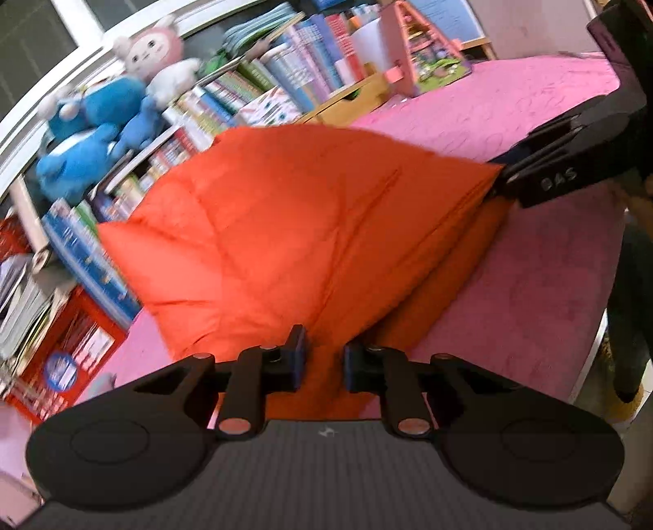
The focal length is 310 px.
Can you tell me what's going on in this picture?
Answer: Black grippers hold a bright orange piece of padded fabric over a pink-covered surface, with books and plush toys lined up behind it.
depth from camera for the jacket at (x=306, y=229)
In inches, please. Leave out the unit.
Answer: 6.9
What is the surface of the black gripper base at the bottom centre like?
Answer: It has fine parallel ridges running across it.
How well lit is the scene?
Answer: Brightly and fairly evenly lit.
